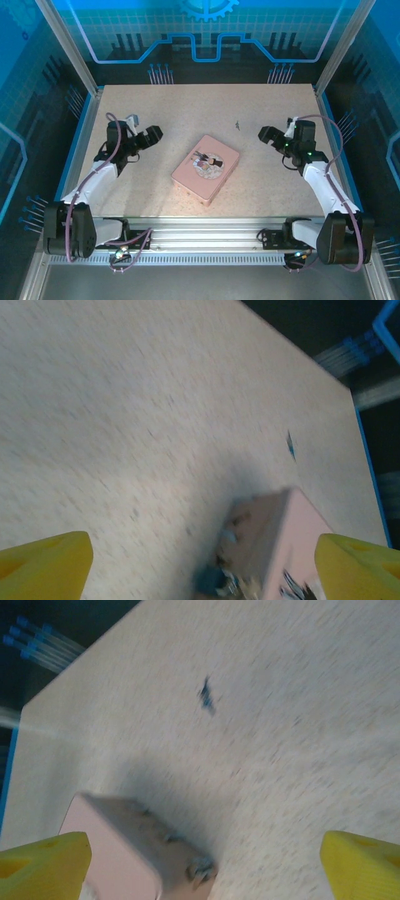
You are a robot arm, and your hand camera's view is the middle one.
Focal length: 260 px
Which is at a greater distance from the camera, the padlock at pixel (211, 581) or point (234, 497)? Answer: point (234, 497)
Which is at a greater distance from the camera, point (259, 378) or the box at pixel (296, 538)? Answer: point (259, 378)
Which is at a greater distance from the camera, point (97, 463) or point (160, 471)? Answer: point (160, 471)
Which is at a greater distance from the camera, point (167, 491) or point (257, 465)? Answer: point (257, 465)
